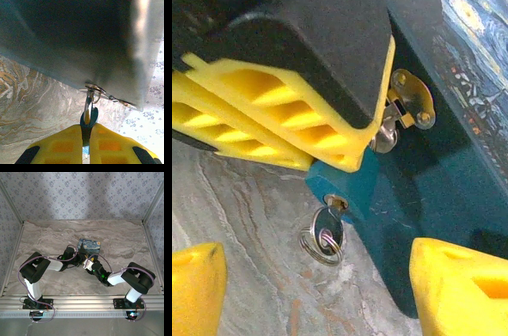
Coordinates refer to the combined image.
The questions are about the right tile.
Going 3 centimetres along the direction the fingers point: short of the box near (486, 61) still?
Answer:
Yes.
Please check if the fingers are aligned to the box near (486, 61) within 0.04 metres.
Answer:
No.
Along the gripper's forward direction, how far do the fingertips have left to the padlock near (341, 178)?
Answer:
Something like 0.6 inches.
